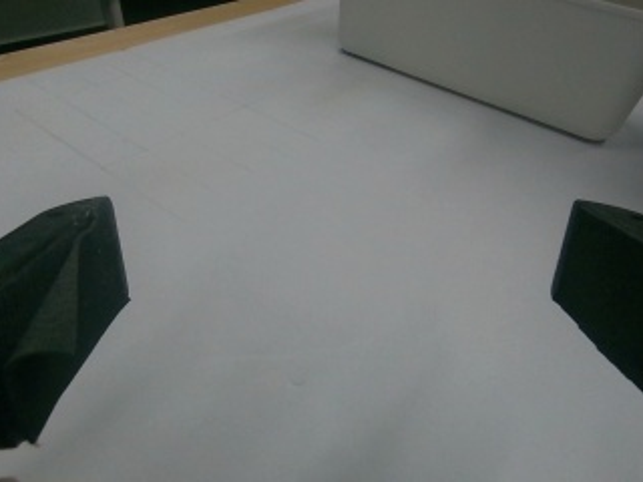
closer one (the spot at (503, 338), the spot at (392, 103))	The spot at (503, 338)
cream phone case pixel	Not visible
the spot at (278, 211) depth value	289 mm
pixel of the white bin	(535, 55)
